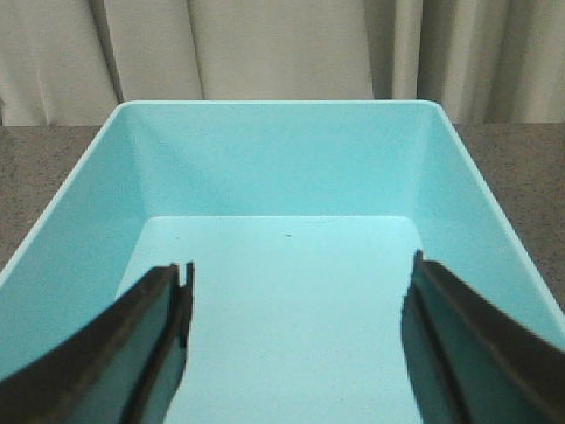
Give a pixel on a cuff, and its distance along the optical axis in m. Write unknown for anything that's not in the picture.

unknown

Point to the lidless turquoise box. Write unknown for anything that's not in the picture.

(x=279, y=145)

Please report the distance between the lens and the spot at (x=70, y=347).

approx. 0.084 meters

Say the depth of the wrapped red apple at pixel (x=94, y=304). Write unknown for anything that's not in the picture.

unknown

